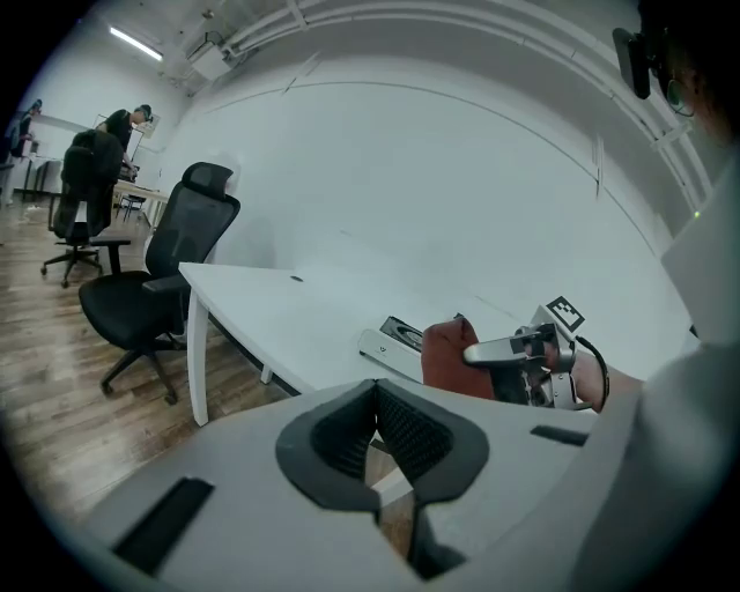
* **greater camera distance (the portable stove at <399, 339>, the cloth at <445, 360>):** the portable stove
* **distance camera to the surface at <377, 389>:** 0.098 m
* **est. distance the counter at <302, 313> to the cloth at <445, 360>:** 0.439 m
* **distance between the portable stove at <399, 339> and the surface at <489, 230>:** 0.687 m
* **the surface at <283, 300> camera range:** 0.542 m
